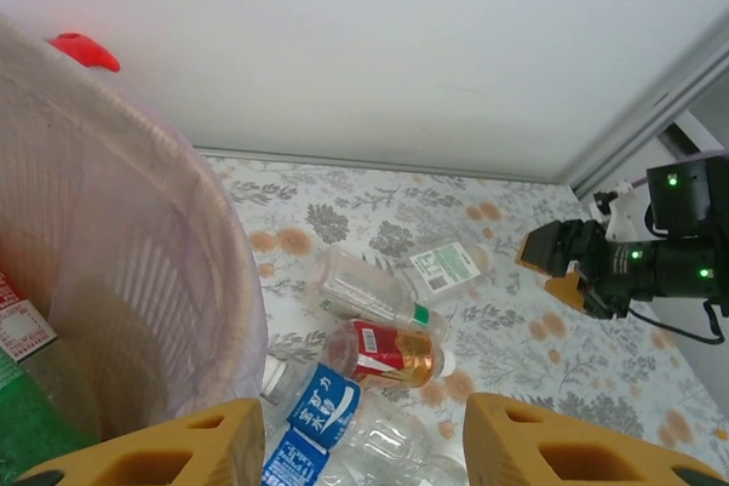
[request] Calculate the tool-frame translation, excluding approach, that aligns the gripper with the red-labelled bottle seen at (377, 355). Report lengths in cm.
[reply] right by 1.6 cm, down by 21.4 cm
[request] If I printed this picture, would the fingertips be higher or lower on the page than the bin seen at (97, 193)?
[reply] lower
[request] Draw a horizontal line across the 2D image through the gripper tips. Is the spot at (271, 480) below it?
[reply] yes
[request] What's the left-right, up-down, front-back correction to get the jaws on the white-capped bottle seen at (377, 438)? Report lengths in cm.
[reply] right by 1.6 cm, down by 27.3 cm, forward by 24.3 cm
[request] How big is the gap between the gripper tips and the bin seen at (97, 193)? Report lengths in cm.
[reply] 16.4 cm
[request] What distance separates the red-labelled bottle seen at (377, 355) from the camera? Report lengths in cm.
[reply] 44.4 cm
